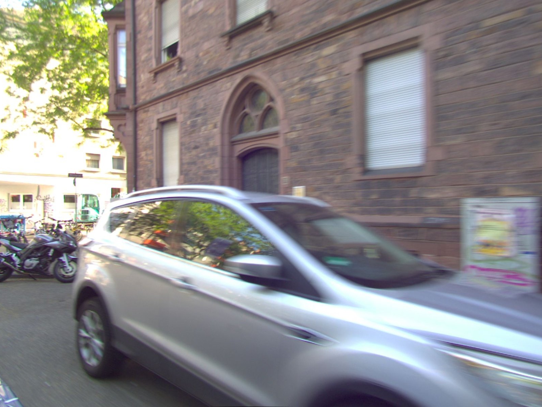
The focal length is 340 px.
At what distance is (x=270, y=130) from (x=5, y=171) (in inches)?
913

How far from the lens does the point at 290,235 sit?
3.46 meters

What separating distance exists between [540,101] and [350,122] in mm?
2638

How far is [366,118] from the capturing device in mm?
6206

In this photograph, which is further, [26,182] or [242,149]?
[26,182]

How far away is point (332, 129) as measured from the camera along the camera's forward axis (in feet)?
21.2

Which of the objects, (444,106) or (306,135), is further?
(306,135)

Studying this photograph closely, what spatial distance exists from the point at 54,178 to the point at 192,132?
20.7 meters

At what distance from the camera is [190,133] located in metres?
9.08

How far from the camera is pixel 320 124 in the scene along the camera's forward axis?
6645mm

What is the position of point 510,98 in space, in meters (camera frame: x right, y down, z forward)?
(3.25, -1.39, 4.79)

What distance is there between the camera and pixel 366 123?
6141 mm

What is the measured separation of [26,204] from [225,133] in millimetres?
23488

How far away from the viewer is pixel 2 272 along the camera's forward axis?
7097 millimetres

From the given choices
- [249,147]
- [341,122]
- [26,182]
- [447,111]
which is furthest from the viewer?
[26,182]

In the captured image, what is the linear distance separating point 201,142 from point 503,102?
642 cm

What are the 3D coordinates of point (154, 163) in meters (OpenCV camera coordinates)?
(-3.56, -1.17, 10.12)

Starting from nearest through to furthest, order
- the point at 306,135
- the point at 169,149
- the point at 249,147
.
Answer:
1. the point at 306,135
2. the point at 249,147
3. the point at 169,149

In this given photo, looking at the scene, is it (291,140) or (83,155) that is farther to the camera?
(83,155)

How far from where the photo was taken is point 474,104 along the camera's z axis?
5049 mm

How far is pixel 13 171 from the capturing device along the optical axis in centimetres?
2245

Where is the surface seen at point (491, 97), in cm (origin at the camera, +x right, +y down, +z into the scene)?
(306, -143, 488)

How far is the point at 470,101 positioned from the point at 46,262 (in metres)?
8.51
